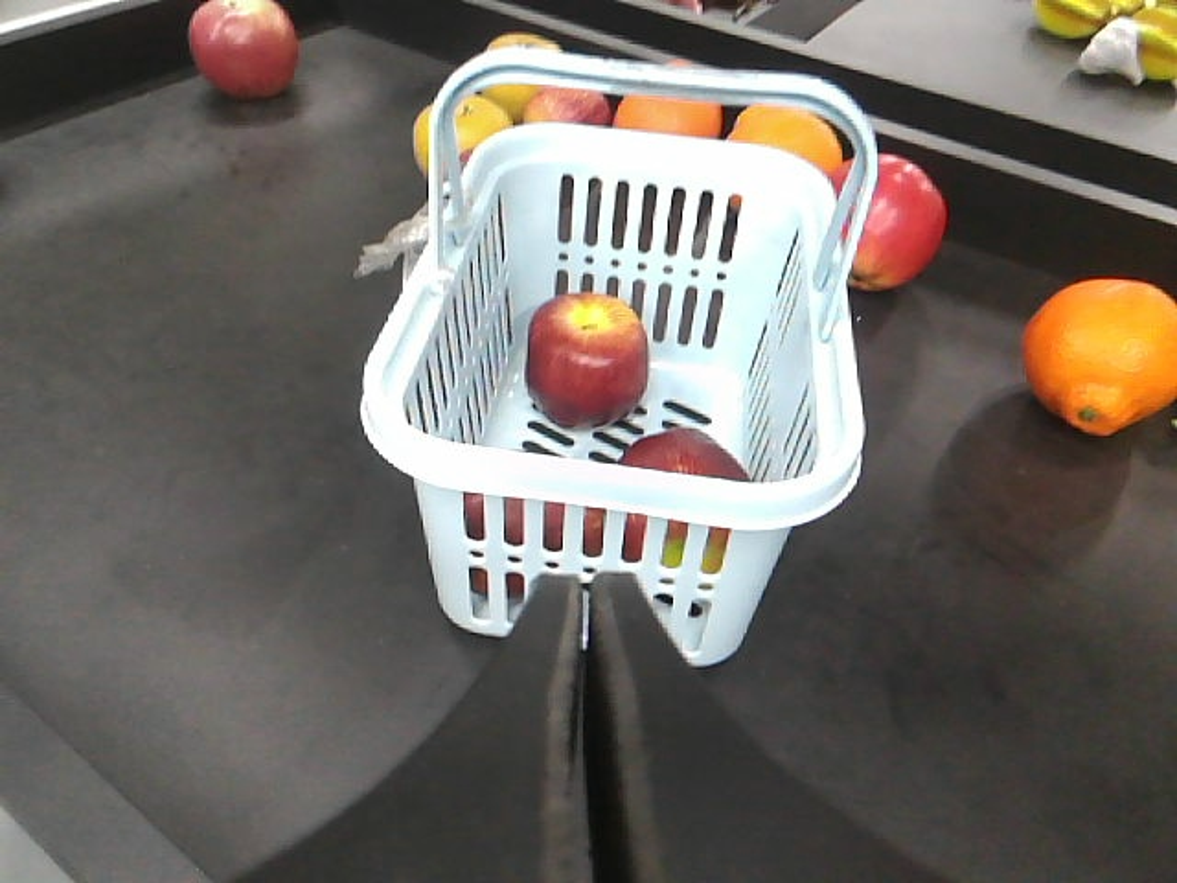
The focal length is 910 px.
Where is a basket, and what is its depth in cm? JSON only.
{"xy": [607, 486], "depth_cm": 31.9}
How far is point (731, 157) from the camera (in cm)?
50.5
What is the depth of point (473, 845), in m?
0.061
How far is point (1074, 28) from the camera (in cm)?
104.3
